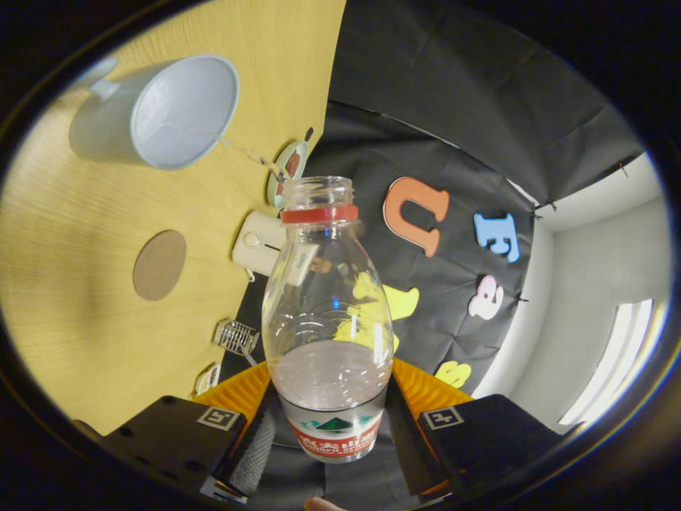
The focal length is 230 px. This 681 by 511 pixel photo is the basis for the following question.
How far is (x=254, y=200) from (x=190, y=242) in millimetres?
218

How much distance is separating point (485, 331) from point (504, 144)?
1.129 meters

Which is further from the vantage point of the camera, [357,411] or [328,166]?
[328,166]

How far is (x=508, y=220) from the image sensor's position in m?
1.101

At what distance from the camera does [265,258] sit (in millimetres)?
451

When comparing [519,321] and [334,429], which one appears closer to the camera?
[334,429]

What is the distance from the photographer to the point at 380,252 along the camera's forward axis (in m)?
0.883

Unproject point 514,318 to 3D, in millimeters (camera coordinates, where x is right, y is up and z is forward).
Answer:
(1156, -456, 1161)

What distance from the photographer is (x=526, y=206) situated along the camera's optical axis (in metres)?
1.139

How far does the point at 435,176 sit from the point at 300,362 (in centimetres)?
112.2

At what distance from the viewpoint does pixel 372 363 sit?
8.7cm

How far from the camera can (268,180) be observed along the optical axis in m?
0.496

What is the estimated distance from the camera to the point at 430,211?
0.961m

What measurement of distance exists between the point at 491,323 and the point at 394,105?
135.1 cm

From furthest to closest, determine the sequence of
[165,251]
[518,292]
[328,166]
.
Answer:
[518,292] → [328,166] → [165,251]

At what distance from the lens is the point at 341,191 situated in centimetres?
9.2

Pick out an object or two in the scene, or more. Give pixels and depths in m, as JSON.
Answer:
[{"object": "bottle", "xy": [328, 319], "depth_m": 0.086}]

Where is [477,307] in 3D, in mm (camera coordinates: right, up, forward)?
(689, -291, 998)
